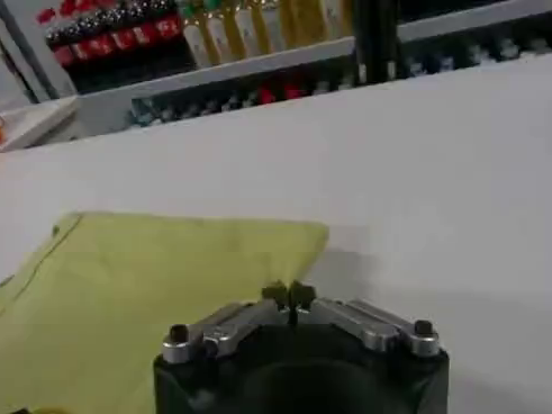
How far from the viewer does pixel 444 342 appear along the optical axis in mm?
183

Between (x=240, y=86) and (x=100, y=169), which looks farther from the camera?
(x=240, y=86)

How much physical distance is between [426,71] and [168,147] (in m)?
0.828

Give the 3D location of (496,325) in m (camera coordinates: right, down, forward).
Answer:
(0.111, 0.059, 0.183)

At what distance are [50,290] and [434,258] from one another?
290 millimetres

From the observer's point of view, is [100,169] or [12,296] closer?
[12,296]

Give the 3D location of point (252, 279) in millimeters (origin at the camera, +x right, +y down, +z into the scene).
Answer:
(-16, 49, 249)

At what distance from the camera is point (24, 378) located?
23.5 centimetres

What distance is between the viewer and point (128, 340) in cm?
23.7

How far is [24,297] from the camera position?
0.984 ft

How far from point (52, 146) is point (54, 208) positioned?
0.237m

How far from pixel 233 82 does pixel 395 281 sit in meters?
1.133

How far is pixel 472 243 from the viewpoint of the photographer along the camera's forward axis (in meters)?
0.228

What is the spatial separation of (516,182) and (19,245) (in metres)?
0.452

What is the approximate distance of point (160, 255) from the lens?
0.295m

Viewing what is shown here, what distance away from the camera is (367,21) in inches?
31.36

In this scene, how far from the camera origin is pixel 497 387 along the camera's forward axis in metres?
0.161

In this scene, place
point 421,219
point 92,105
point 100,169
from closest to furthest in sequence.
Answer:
point 421,219 < point 100,169 < point 92,105

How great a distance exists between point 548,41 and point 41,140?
4.101 feet

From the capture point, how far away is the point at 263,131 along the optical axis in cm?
44.2

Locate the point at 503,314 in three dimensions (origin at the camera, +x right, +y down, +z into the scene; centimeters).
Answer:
(11.7, 5.5, 18.7)

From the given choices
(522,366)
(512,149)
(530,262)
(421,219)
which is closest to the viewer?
(522,366)

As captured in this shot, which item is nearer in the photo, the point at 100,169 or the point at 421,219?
the point at 421,219
